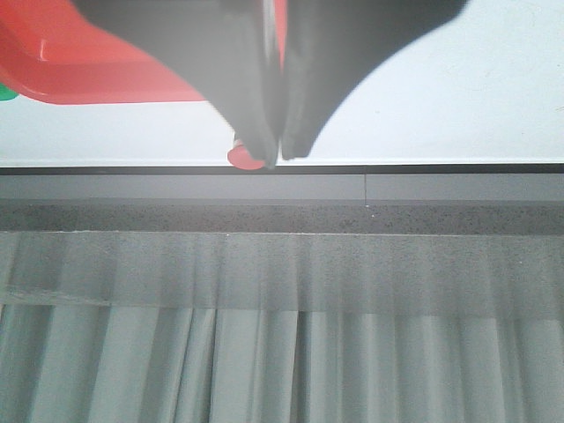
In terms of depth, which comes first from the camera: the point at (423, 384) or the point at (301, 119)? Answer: the point at (301, 119)
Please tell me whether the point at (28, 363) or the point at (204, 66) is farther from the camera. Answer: the point at (28, 363)
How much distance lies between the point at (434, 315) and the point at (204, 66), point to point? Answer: 115.7 cm
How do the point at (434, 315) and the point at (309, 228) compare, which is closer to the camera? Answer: the point at (309, 228)
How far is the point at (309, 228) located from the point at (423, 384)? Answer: 74.5 cm
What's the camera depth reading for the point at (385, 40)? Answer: 6.5 cm
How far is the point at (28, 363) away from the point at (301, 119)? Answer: 139.0 cm
